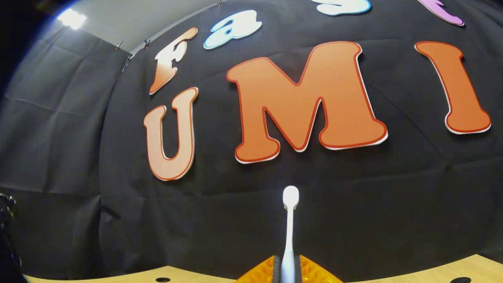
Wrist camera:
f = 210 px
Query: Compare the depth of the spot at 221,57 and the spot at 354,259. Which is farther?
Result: spot at 221,57
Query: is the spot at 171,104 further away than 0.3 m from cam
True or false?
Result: true
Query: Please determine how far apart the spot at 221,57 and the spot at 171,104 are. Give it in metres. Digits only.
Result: 0.23
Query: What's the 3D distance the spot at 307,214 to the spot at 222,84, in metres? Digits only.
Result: 0.43
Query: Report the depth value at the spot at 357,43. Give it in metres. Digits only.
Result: 0.39
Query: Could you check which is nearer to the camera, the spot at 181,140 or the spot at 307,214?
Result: spot at 307,214
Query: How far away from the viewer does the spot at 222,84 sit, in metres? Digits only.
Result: 0.53
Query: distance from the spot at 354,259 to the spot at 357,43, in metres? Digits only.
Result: 0.59
